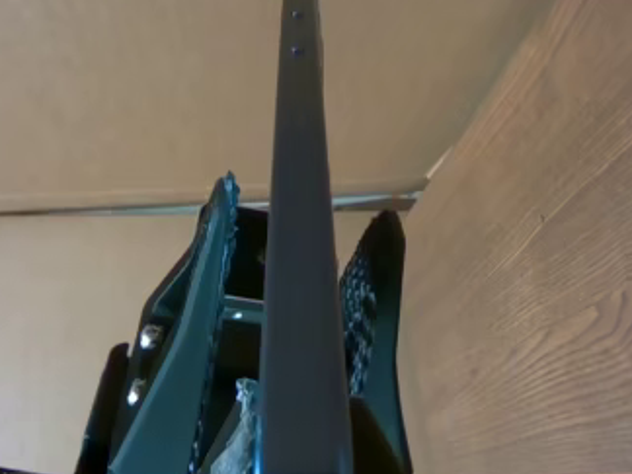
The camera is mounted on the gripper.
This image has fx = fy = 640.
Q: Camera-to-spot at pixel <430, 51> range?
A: About 610 millimetres.
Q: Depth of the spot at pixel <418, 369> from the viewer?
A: About 945 millimetres.
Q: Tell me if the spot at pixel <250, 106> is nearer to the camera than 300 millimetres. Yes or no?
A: No.
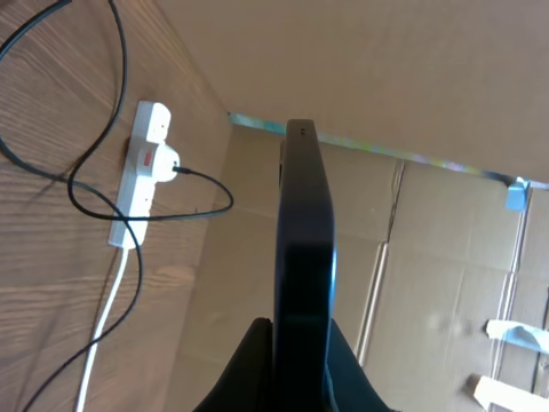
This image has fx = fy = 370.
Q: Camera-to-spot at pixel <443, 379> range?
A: About 857 millimetres.
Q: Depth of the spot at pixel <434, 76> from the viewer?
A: About 517 millimetres.
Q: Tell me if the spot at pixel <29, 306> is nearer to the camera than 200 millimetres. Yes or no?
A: No.
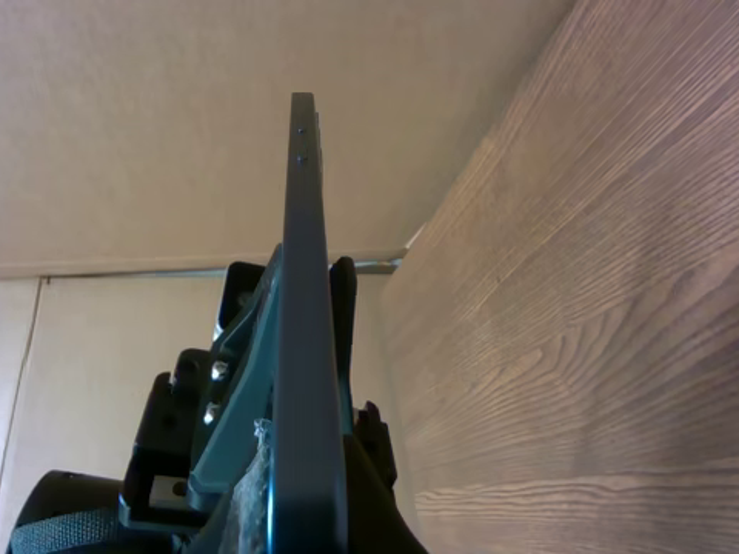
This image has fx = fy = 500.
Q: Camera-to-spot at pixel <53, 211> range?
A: About 676 millimetres.
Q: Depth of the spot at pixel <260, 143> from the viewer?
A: About 581 millimetres.
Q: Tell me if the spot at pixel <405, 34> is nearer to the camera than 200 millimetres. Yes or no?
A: No.
